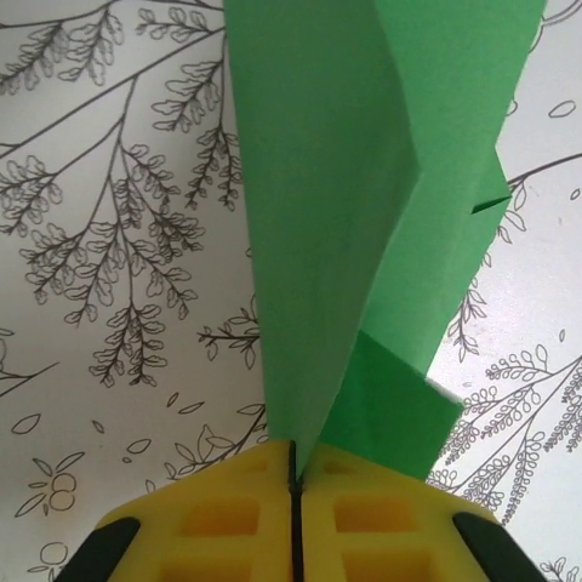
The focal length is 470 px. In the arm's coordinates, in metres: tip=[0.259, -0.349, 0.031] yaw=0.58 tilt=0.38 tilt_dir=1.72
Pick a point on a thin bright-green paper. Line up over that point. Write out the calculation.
Thin bright-green paper: pixel (372, 102)
Where the gripper would land: (287, 442)
Gap right in the picture ≈ 0.018 m
Gap up in the picture ≈ 0.072 m
Picture right, in the arm's axes = (cos(yaw), sin(yaw)) = (cos(0.58), sin(0.58)) = (0.836, 0.548)
Picture up, in the arm's axes = (-sin(yaw), cos(yaw)) = (-0.548, 0.836)
Move = gap right × picture right + gap up × picture up = 0.018 × (0.836, 0.548) + 0.072 × (-0.548, 0.836) = (-0.024, 0.070) m
Goal = tip + move = (0.259, -0.349) + (-0.024, 0.070) = (0.235, -0.279) m
Length of the move = √((-0.024)² + 0.070²) = 0.074 m
Lined up to begin with (within 0.02 m)? 0.074 ≥ 0.02, so no
